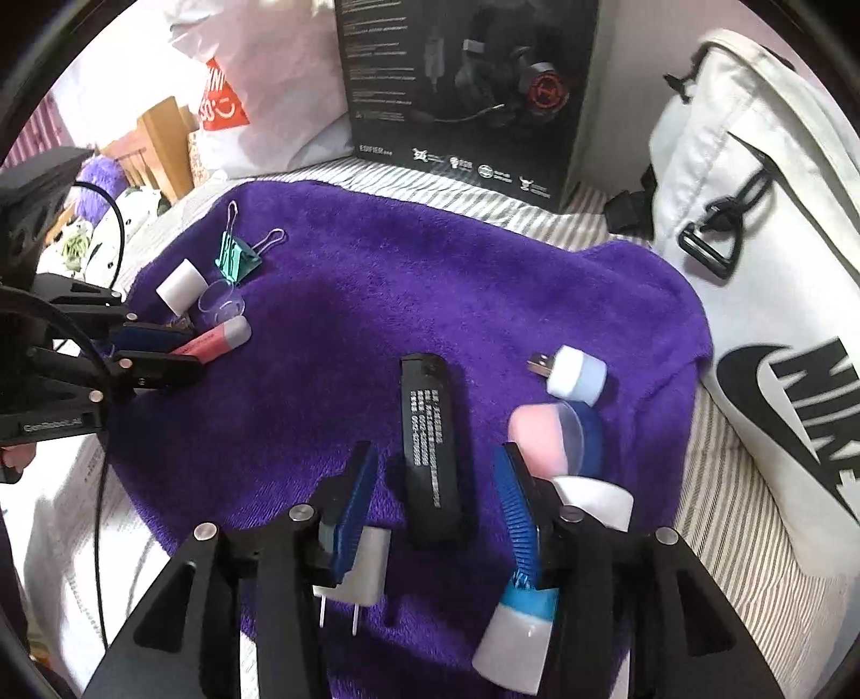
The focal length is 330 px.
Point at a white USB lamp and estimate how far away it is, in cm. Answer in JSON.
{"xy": [577, 372], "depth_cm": 13.0}
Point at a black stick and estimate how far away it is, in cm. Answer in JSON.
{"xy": [430, 446], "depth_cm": 12.6}
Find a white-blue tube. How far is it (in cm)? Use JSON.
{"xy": [521, 635], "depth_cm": 7.2}
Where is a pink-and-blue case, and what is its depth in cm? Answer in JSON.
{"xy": [549, 435], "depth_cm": 11.9}
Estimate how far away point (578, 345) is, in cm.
15.6
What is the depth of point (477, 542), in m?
0.117
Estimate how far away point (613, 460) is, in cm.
12.9
